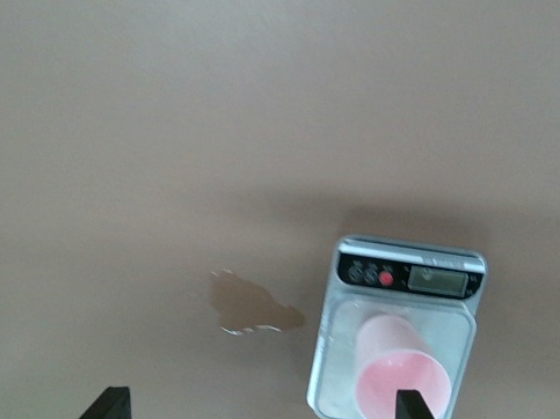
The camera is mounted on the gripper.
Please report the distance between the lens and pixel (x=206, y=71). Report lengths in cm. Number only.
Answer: 40.2
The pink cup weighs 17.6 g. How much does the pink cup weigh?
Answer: It weighs 17.6 g.
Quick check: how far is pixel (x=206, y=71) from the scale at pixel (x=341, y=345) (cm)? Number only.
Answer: 28.2
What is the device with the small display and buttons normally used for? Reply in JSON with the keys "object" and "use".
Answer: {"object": "digital scale", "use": "weighing things"}
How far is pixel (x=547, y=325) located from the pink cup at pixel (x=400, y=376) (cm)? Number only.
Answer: 20.8
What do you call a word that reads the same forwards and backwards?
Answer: A word that reads the same in both directions is called a palindrome.
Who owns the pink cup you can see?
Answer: I can't tell from the photo who owns the pink cup.
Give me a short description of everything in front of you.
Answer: A digital scale with a pink cup on its platform sits on a plain, light brownish surface. To the left of the scale is a small puddle of liquid, and two dark gripper fingers show at the bottom edge of the view.
